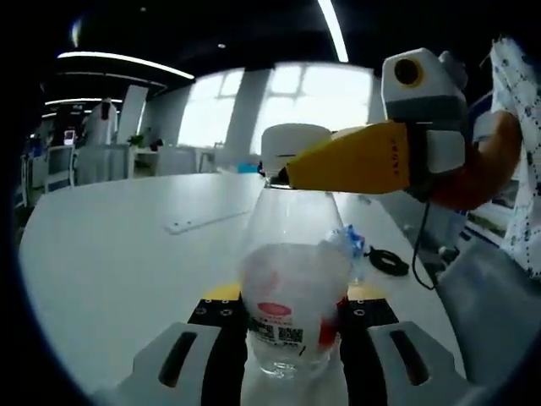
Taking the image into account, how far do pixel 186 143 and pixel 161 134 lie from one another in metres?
1.30

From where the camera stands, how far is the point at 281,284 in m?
0.07

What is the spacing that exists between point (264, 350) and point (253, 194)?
2.347 ft

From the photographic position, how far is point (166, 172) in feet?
3.94

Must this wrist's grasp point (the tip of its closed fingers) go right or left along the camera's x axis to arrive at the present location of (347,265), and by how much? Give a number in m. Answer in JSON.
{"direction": "right", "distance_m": 0.030}

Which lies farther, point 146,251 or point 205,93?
point 205,93

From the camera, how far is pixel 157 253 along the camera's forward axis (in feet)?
0.79

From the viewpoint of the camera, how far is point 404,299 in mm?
254

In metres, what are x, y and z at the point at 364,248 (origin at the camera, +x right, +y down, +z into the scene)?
(0.215, 0.109, 0.461)

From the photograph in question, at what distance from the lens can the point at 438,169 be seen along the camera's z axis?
0.06 meters

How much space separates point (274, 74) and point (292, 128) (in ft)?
11.07

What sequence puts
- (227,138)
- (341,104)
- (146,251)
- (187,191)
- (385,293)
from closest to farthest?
1. (146,251)
2. (385,293)
3. (187,191)
4. (341,104)
5. (227,138)

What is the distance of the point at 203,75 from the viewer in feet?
9.88

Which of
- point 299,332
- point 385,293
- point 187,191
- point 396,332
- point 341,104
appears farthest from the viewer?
point 341,104

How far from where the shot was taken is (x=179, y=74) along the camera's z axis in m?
2.63

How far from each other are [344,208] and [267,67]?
3058 mm

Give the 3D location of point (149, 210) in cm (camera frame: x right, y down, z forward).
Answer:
(-37.2, 0.3, 37.7)

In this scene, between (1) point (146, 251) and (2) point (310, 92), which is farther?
(2) point (310, 92)

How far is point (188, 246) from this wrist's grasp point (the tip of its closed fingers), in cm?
24.9

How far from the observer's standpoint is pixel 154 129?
382.5cm

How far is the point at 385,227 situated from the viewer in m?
0.73

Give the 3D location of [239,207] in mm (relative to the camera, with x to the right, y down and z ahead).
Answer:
(-157, -5, 575)

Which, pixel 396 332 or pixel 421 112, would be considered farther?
pixel 421 112

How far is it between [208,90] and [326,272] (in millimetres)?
4328

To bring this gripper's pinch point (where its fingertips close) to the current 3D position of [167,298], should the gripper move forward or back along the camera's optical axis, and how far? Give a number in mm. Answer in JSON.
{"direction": "forward", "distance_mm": 44}

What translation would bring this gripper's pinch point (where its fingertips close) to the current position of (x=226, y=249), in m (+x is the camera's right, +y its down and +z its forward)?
(-0.112, 0.027, 0.196)

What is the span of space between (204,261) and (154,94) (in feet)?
20.95
